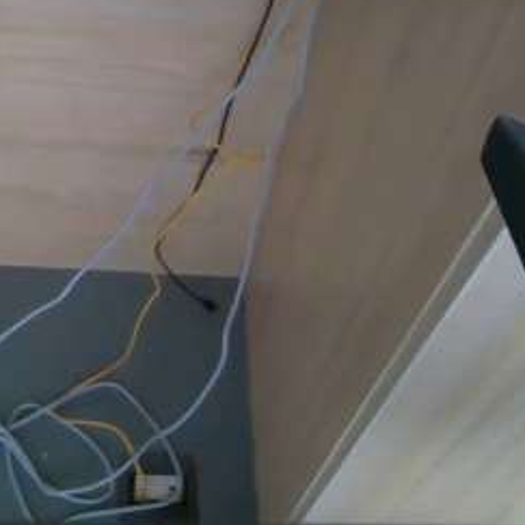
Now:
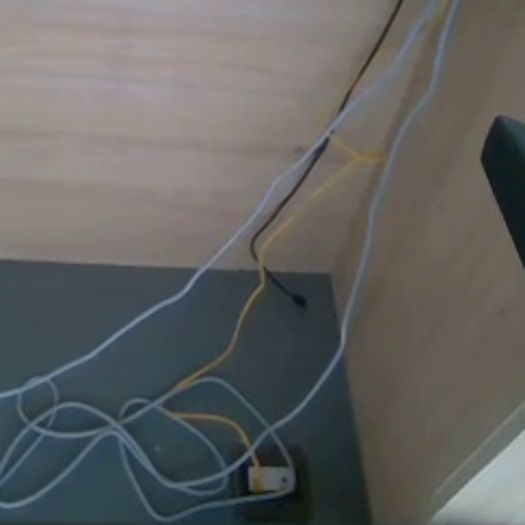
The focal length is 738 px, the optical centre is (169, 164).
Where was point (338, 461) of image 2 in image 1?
[229, 470]
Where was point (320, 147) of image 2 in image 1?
[214, 148]
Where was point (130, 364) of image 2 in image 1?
[26, 367]
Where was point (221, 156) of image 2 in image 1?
[113, 158]
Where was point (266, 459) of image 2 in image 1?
[155, 467]
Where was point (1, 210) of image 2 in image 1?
out of view
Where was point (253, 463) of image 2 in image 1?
[138, 471]
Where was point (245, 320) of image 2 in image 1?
[149, 325]
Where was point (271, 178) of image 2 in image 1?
[167, 180]
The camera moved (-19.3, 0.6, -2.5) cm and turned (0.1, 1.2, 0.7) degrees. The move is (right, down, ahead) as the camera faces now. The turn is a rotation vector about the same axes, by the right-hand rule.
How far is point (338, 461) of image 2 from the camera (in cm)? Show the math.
Same point in image 1: (229, 470)
Lens distortion: small
Without the rotation = (229, 470) rotated by (-0.1, -1.2, -0.7) degrees = (217, 470)
Disparity in x = 217 - 338 = -121 px
Pixels from centre = 217 - 169 = 48 px
Depth = (focal length × move right - pixels from centre × move ahead) / disparity = (738 × (-19.3) - 48 × (-2.5)) / (-121) = (-14243.4 - (-120)) / (-121) = -14123.4 / (-121) = 116.7 cm
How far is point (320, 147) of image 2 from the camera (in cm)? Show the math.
Same point in image 1: (214, 148)
Lens distortion: small
Without the rotation = (214, 148) rotated by (-0.1, -1.2, -0.7) degrees = (198, 149)
Disparity in x = 198 - 320 = -122 px
Pixels from centre = 198 - 169 = 29 px
Depth = (focal length × move right - pixels from centre × move ahead) / disparity = (738 × (-19.3) - 29 × (-2.5)) / (-122) = (-14243.4 - (-72.5)) / (-122) = -14170.9 / (-122) = 116.2 cm
